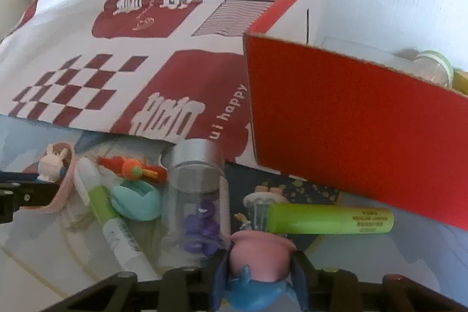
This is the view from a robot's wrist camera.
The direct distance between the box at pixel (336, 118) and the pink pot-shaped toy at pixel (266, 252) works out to 7.6cm.
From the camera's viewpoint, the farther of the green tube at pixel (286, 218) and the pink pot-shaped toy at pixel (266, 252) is the green tube.
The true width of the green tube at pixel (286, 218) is 1.7cm.
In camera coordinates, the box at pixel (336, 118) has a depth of 14.6cm.
